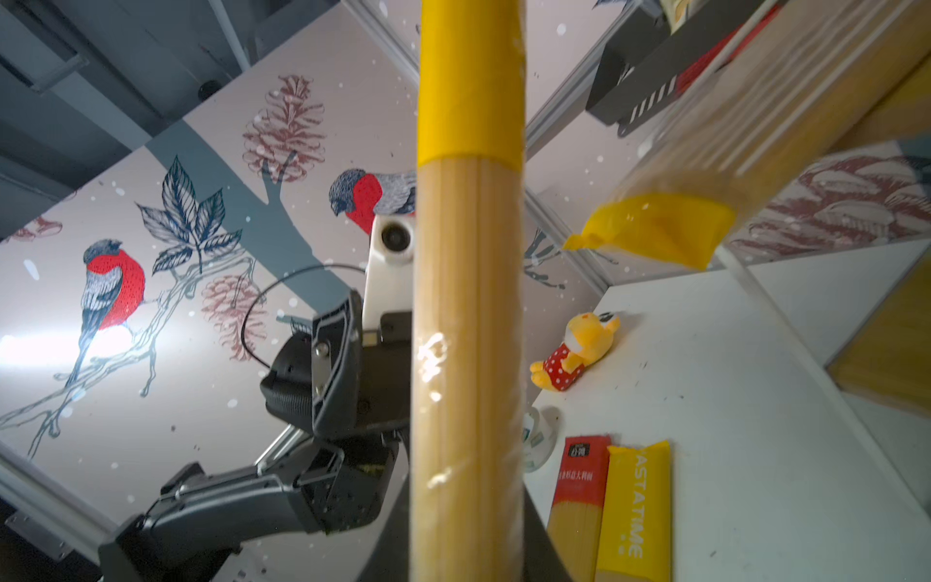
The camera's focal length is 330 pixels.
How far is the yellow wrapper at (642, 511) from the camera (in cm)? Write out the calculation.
Physical size ≈ 7.7 cm
Edges: (603, 511), (670, 511)
Size in pixels = 670 − 603 = 67 px
Distance from the camera = focal length × physical size / size in pixels = 330 × 7.7 / 67 = 37.9 cm
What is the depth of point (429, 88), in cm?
5.7
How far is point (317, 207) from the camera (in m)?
0.724
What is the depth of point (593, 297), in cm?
91.6
